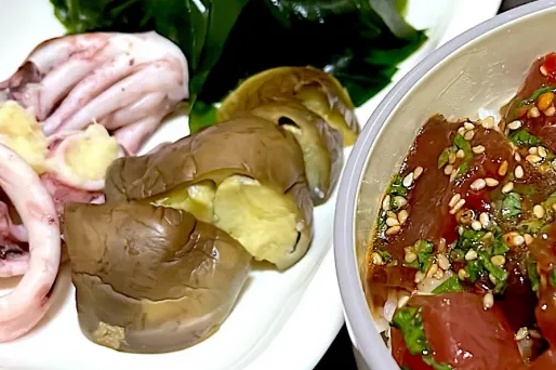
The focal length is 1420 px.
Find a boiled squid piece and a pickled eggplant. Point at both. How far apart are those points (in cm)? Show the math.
Boiled squid piece: pixel (80, 89), depth ≈ 32.7 cm
Pickled eggplant: pixel (228, 185), depth ≈ 29.8 cm
Gap in the image plane ≈ 4.5 cm
Depth gap = 32.7 - 29.8 = 2.9 cm
Total distance = √(gap in the image plane² + depth gap²) = √(4.5² + 2.9²) = 5.4 cm
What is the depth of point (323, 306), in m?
0.27
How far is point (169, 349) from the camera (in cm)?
29.0
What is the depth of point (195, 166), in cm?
30.3
